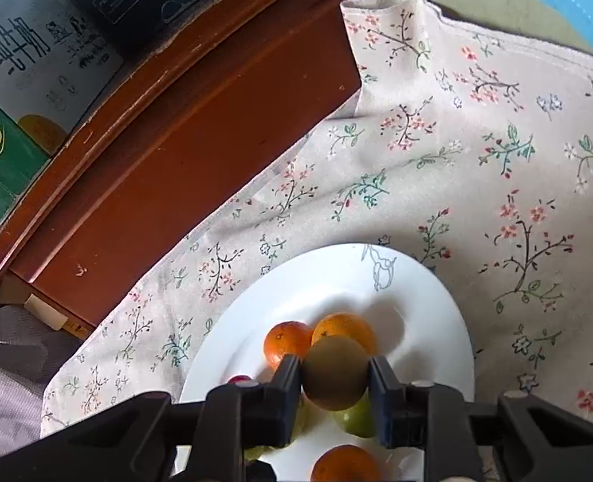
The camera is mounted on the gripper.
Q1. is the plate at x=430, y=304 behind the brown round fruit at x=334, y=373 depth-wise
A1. Yes.

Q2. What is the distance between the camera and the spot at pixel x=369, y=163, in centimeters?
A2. The distance between the lens and the spot at pixel x=369, y=163 is 33.5 centimeters.

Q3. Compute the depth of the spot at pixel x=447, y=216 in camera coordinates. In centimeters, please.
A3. From the lens, the spot at pixel x=447, y=216 is about 26.0 centimeters away.

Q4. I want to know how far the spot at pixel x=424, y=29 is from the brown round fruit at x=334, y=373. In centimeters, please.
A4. From the spot at pixel x=424, y=29 to the brown round fruit at x=334, y=373 it is 26.8 centimeters.

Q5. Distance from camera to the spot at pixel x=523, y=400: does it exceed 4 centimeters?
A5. Yes.

